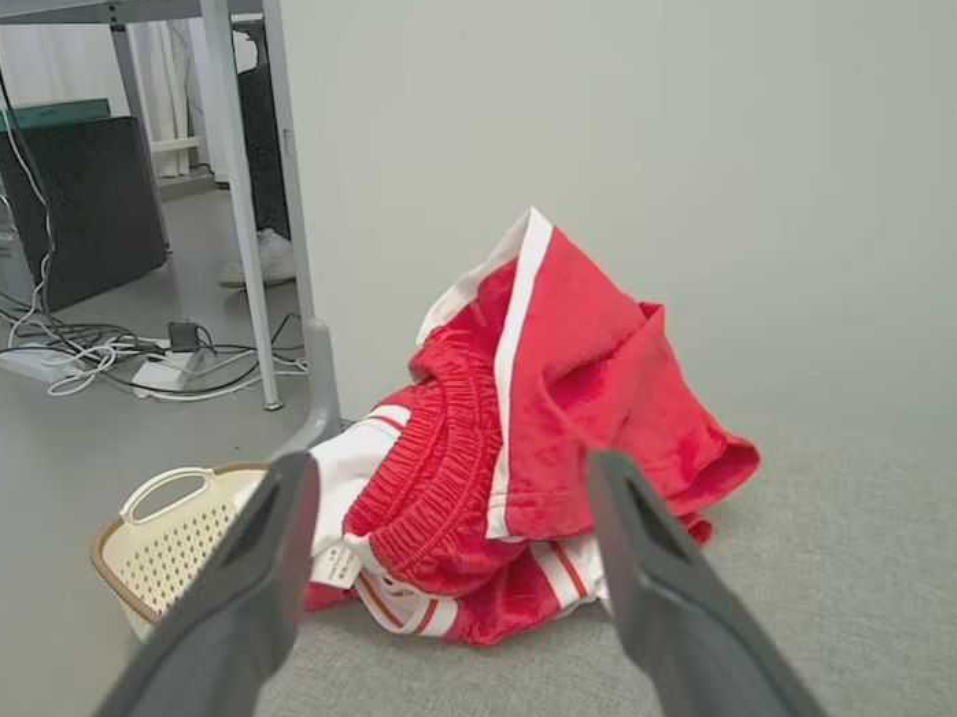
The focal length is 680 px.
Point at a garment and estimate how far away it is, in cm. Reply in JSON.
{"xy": [544, 373], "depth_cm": 26.7}
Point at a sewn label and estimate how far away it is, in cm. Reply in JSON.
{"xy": [337, 565], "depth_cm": 27.4}
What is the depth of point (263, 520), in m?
0.091
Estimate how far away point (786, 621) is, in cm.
27.5
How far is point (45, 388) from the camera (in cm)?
147.5
